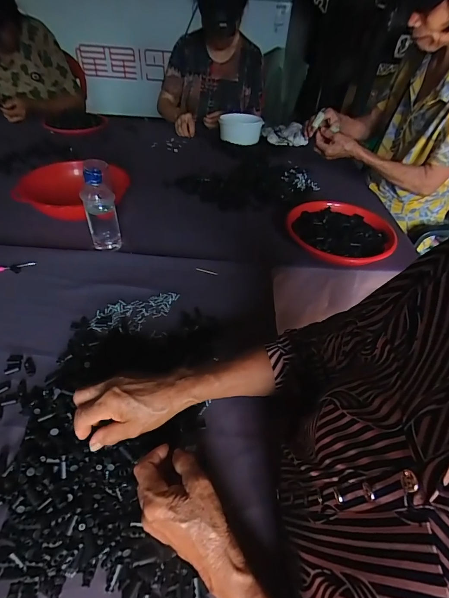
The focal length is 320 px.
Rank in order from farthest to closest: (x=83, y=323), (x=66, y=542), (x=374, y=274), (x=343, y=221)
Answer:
(x=343, y=221)
(x=374, y=274)
(x=83, y=323)
(x=66, y=542)

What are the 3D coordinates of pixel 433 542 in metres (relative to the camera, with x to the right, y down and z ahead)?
(0.111, 0.129, 0.172)

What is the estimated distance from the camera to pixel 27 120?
3.958 ft

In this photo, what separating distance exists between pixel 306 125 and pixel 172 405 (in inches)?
36.40

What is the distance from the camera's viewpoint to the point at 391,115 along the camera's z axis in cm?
100.4

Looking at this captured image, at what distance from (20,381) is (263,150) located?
3.641ft

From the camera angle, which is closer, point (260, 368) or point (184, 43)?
point (260, 368)

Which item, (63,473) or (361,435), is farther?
(63,473)

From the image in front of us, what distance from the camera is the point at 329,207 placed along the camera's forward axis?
892 mm

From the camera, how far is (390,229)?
0.822 m

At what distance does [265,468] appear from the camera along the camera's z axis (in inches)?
15.89

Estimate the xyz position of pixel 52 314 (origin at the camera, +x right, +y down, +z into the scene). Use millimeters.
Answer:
(-285, 26, 537)

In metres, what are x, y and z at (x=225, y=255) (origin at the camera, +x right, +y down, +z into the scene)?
(0.001, -0.096, 0.713)

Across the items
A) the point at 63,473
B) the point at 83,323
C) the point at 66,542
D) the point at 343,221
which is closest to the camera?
the point at 66,542

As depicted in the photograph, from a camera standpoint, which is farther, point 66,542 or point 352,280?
point 352,280

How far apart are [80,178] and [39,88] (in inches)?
35.72

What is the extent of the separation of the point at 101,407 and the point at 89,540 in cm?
12.9

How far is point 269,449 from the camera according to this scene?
419 millimetres

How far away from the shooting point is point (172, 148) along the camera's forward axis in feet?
3.795

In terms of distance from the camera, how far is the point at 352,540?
0.225m

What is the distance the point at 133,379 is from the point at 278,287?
0.469 m

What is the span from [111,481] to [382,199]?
1.023 meters

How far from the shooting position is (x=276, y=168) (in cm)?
109.6
